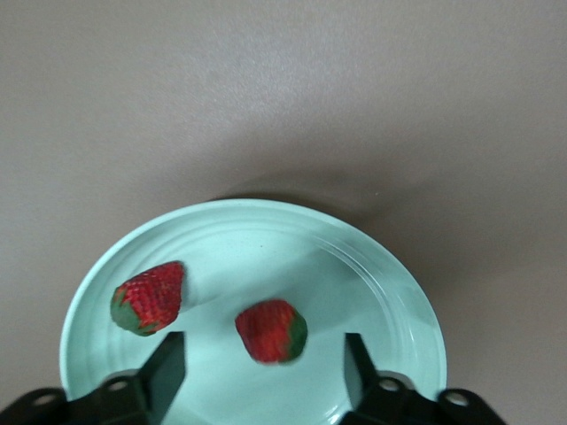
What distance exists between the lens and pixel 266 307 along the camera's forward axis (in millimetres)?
174

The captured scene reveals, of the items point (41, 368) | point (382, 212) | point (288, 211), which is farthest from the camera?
point (41, 368)

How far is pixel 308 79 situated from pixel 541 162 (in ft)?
0.40

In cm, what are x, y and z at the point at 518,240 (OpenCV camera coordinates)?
(12.3, 1.3, 18.0)

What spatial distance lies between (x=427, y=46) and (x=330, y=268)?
0.383ft

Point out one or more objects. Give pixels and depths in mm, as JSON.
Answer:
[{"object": "pale mint-green plate", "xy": [390, 293], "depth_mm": 175}]

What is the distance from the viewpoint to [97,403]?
0.344 ft

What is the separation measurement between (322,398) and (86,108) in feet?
0.67

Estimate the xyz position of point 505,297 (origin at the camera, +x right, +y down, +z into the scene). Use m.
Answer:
(0.121, 0.045, 0.188)

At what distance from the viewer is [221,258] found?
0.18 metres

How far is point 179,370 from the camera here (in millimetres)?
146

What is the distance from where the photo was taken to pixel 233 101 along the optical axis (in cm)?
16.6

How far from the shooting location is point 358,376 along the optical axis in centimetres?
11.9

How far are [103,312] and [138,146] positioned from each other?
0.290 ft

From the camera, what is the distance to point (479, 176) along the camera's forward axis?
0.17 metres

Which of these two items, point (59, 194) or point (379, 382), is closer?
point (379, 382)

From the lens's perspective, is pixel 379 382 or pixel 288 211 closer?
pixel 379 382

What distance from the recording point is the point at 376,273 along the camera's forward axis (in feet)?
0.56
